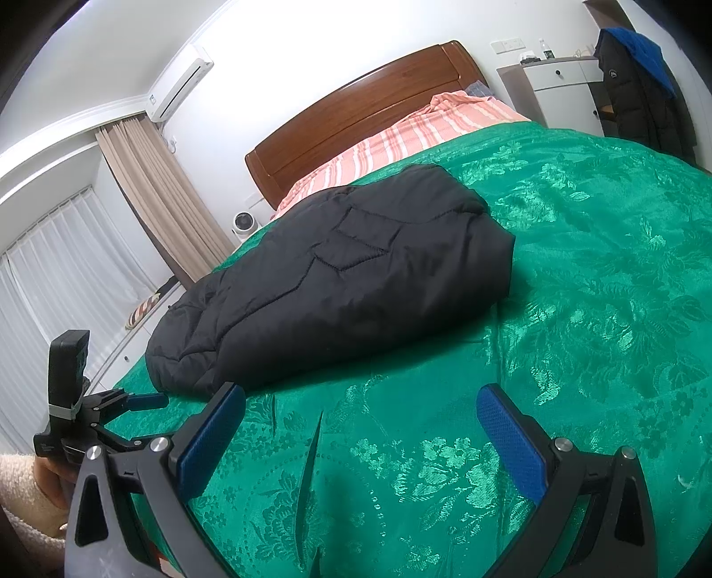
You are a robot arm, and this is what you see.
In this image, which is closer: pixel (394, 144) or pixel (444, 452)?
A) pixel (394, 144)
B) pixel (444, 452)
Answer: B
Find out if pixel (398, 103) is farther than 500 mm from the camera
A) Yes
B) No
Answer: A
At what distance from the camera does pixel (358, 244) appear?
A) 287 mm
B) 182 mm
Answer: B
From where this photo was taken, how far away is pixel (480, 409)?
A) 53 mm
B) 102 mm
C) 27 mm
D) 199 mm
Answer: B
distance from camera to pixel (233, 211)?
A) 2068 mm
B) 724 mm
C) 1223 mm
D) 3496 mm
Answer: A
Estimate how far from the lens pixel (290, 258) is.
A) 429 mm
B) 859 mm
C) 214 mm
Answer: C
